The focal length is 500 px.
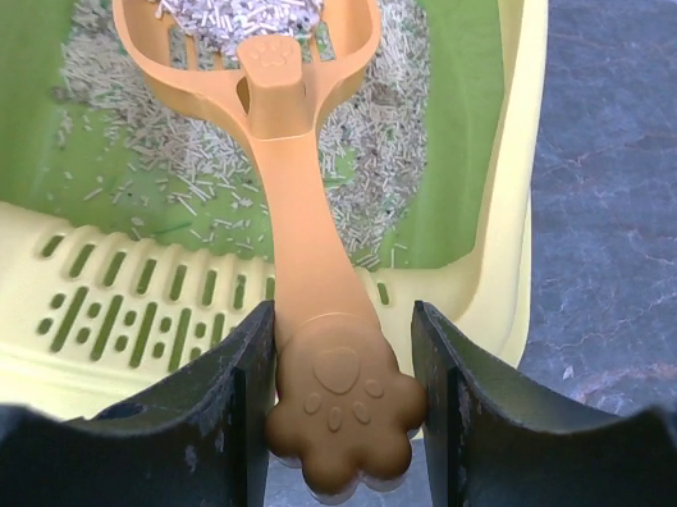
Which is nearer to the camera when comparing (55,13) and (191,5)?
(191,5)

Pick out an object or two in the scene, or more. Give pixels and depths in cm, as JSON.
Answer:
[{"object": "orange scoop", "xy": [293, 188], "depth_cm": 15.5}]

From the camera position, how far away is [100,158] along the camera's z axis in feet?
0.958

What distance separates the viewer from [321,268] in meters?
0.141

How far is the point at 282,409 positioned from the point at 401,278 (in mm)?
118

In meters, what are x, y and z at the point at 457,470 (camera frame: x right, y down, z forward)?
(0.022, 0.040, 0.092)

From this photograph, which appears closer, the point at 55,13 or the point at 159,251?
the point at 159,251

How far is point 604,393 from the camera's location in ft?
1.054

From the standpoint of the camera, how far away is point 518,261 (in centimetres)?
21.8

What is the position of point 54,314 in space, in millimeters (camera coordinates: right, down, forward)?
(-101, 22, 179)

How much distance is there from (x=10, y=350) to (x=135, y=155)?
155 mm

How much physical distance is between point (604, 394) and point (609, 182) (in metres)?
0.165

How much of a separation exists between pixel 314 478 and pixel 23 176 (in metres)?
0.254

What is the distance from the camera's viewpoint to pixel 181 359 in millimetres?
183

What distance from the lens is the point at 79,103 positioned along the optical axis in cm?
29.9

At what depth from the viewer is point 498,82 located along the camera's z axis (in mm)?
283

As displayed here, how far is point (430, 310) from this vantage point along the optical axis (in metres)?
0.139

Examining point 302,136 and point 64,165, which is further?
point 64,165
